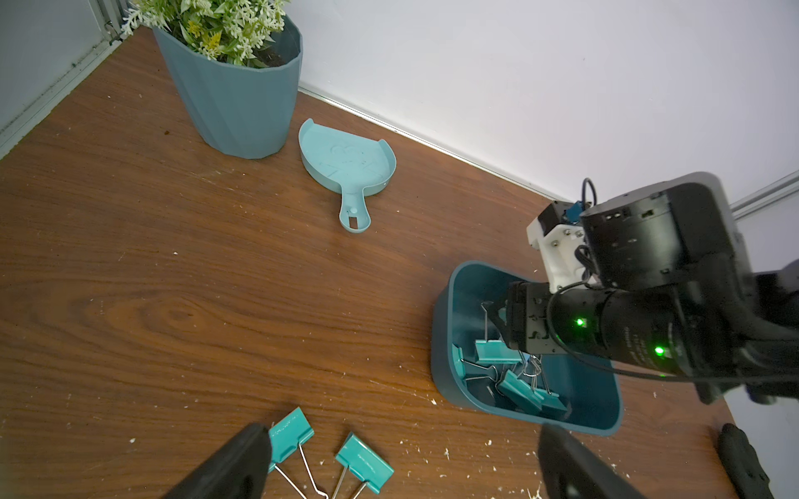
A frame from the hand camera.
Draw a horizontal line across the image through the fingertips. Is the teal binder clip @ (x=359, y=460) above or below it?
below

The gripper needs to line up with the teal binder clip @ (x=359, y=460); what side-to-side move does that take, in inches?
left by 1.5 in

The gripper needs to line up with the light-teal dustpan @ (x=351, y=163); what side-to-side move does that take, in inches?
left by 2.9 in

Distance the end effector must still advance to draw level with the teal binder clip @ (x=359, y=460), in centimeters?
approximately 9.6 cm

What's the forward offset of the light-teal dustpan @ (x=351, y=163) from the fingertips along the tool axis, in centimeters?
approximately 38.9 cm

